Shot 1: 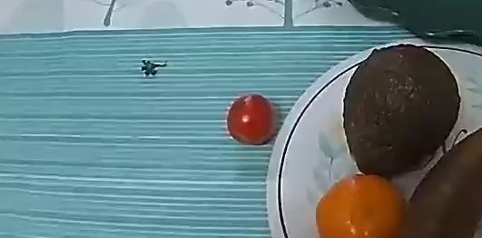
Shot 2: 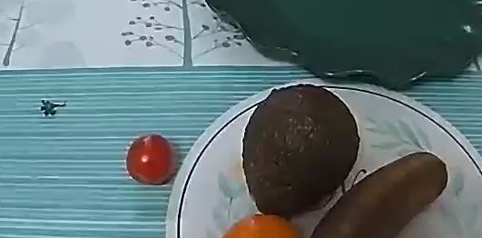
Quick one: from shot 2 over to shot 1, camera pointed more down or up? down
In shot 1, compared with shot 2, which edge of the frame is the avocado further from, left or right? left
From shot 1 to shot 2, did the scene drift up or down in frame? down
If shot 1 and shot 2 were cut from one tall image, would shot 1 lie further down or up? down
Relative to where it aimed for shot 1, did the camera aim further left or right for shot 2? right
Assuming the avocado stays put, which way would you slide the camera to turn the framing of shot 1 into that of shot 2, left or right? right
